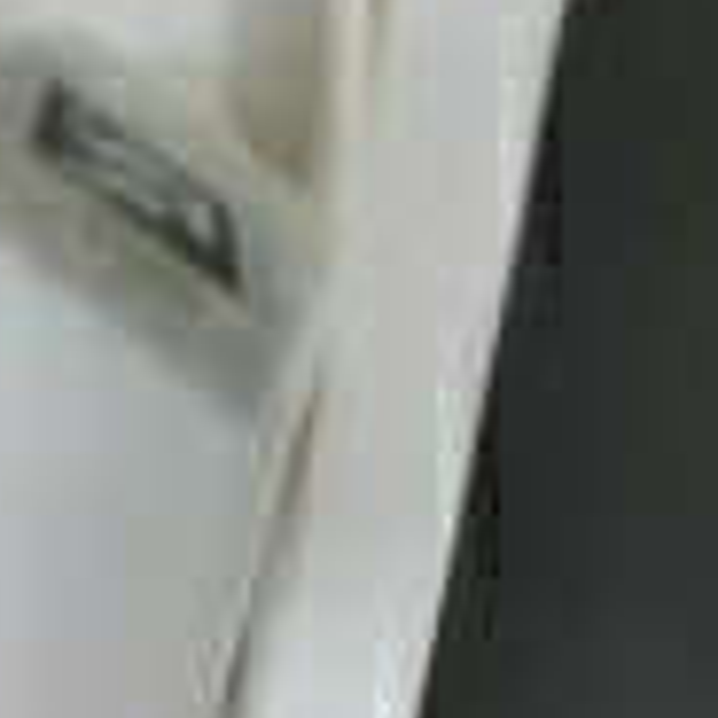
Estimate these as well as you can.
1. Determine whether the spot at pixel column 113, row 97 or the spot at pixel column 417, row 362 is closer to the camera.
spot at pixel column 113, row 97
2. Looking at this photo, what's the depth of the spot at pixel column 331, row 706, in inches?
6.5
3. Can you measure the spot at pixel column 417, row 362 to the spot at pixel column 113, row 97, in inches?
1.8
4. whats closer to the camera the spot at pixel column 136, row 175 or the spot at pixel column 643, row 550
spot at pixel column 136, row 175
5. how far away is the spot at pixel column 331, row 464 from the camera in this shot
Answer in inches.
6.3
